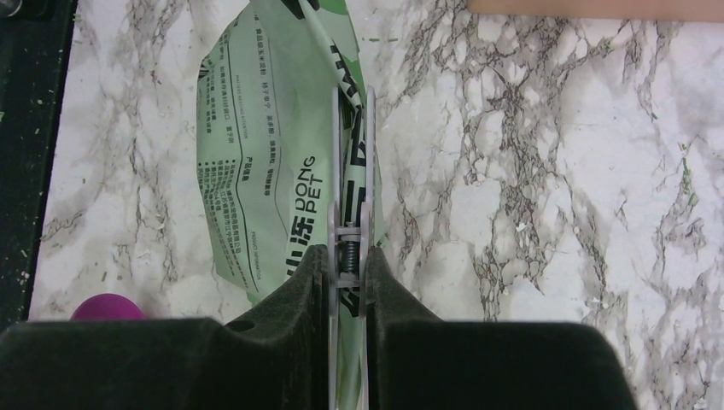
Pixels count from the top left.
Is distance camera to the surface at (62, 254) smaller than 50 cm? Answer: yep
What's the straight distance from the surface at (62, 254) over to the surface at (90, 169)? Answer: 74 mm
